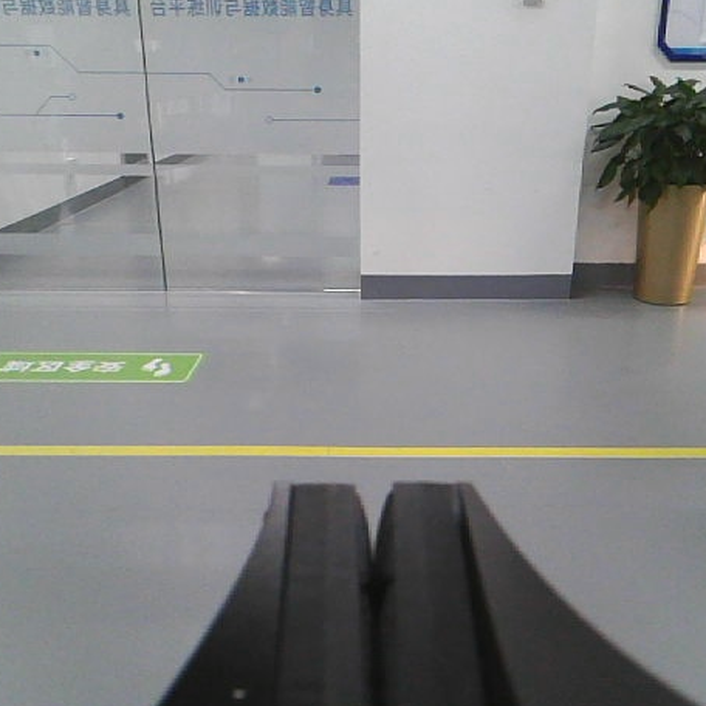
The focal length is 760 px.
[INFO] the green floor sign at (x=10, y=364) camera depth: 2.68 meters
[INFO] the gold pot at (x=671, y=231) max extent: 0.51 meters
